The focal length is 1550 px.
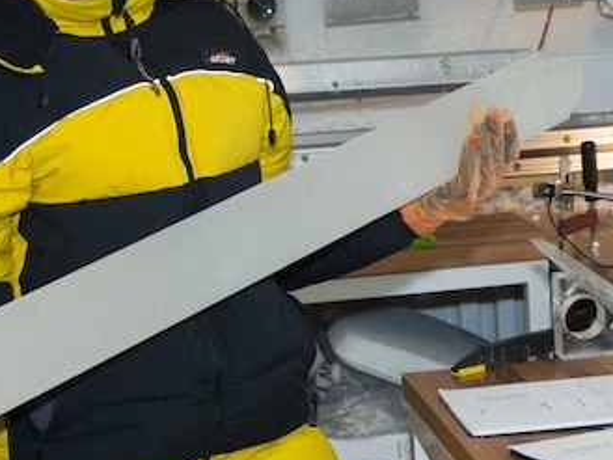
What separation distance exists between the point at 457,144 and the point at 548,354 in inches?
15.3

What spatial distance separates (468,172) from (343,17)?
136 cm

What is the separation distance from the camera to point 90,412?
192 cm

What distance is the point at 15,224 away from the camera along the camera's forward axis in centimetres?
196

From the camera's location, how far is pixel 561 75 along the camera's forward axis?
2156mm

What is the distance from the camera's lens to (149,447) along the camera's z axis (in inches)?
75.8

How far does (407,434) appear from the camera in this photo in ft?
9.34

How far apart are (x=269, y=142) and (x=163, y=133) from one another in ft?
0.81

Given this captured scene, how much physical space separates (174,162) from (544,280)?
103 cm

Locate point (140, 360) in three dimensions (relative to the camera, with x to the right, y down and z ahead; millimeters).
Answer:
(-206, 162, 1927)

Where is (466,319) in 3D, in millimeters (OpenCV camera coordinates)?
(372, 208, 3586)

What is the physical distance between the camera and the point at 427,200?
2091 millimetres

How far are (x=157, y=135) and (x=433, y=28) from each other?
1.59 meters

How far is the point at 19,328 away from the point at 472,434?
1.89 ft

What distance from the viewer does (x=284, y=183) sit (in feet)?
6.18

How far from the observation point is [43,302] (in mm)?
1780

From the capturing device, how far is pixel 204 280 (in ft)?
6.15

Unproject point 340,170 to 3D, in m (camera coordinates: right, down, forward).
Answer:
(0.04, -0.07, 1.93)
